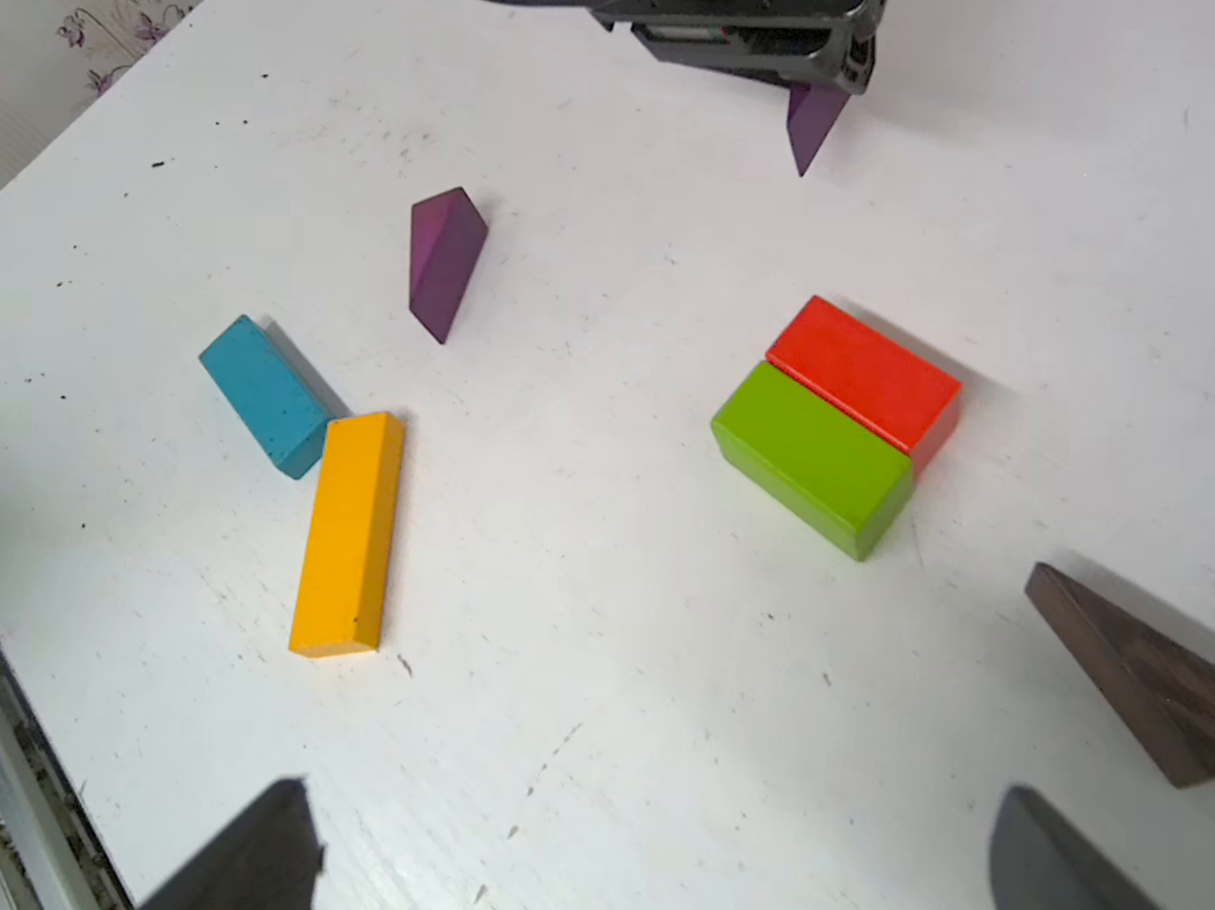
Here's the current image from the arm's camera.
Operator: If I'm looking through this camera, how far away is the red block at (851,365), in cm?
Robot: 26.4 cm.
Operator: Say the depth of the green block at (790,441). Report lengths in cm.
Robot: 25.8 cm.
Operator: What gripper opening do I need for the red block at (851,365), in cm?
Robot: 2.9 cm.
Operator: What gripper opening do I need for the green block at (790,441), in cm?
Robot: 3.4 cm.
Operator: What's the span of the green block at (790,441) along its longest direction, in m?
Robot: 0.064 m.
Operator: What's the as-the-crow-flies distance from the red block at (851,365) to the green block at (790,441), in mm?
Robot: 33 mm.
